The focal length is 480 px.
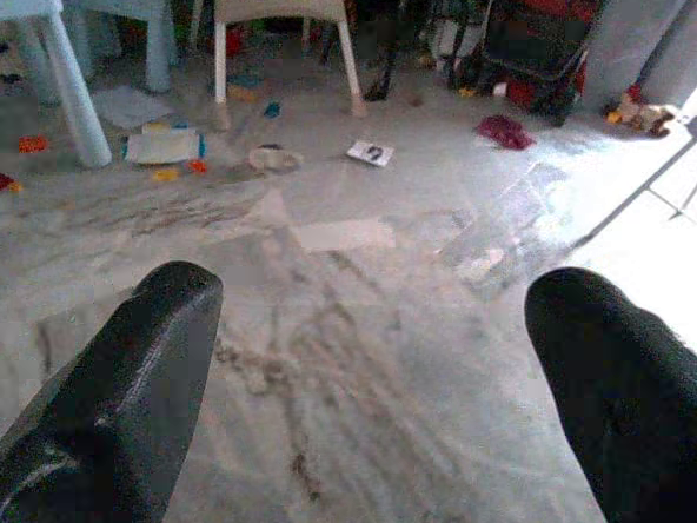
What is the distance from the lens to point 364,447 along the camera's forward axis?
873 mm

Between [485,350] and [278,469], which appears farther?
[485,350]

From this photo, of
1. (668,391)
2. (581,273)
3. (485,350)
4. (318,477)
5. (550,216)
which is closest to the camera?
(668,391)

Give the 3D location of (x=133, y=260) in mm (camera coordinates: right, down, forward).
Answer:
(-501, -1, 1114)

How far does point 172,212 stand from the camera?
1.254m

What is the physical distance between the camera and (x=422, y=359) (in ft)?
3.371

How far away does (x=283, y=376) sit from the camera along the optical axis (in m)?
0.952

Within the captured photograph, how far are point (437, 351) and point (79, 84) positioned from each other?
109.1cm

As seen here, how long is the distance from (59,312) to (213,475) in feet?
1.586

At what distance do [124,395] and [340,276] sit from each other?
111.2 cm

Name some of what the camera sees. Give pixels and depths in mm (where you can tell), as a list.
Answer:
- red cloth (504, 130)
- card (371, 154): 1596 mm
- dark cart (539, 37)

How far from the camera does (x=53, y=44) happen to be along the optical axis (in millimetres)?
1119

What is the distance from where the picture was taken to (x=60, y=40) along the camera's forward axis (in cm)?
112.2

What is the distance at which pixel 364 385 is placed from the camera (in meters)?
0.962

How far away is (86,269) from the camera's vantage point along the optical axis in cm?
107.6

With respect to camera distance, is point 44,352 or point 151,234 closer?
point 44,352

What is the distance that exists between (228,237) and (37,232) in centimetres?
45.0

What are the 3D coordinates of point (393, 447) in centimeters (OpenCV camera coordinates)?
(8.4, 34.2, 88.1)
